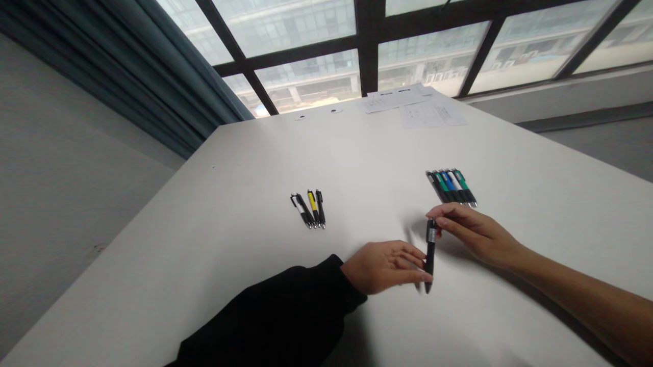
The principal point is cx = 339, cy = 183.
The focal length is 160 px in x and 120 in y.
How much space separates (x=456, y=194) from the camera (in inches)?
13.91

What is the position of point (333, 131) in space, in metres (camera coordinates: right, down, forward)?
(-0.026, -0.299, 0.697)

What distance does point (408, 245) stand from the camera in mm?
253

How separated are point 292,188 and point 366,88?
4.142 feet

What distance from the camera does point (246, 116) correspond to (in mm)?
1149

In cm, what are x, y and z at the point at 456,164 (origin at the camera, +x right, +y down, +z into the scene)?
(35.3, -7.5, 48.2)

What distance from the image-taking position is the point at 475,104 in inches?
51.71

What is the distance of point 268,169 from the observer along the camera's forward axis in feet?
1.834

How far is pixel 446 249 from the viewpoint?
0.279 metres

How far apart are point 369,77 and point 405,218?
138.0 centimetres

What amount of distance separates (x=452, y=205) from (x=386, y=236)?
0.144m

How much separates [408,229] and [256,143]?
76.2cm

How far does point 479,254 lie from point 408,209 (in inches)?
6.08

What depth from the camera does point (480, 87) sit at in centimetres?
150.8

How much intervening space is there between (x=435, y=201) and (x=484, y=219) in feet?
0.490

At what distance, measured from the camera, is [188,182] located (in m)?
0.531

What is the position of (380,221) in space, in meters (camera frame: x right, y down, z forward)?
(0.087, 0.108, 0.335)

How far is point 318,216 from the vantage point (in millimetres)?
370
